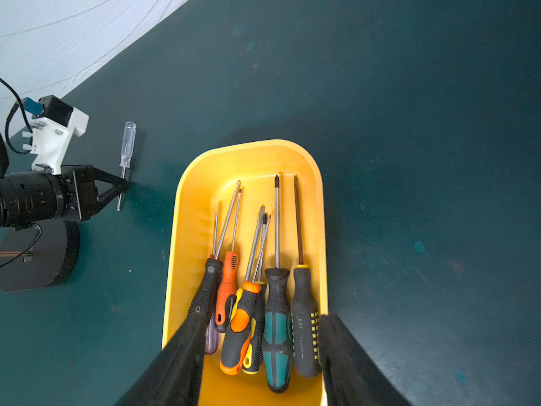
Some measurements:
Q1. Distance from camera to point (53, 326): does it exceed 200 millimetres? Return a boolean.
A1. True

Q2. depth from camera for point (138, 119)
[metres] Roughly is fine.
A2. About 0.41 metres.

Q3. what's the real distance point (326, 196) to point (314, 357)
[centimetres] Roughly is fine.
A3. About 16 centimetres.

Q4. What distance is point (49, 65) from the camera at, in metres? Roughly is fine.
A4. About 0.46 metres.

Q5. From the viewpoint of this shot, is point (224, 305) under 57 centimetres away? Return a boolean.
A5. True

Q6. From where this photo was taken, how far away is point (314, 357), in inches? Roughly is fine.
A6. About 9 inches.

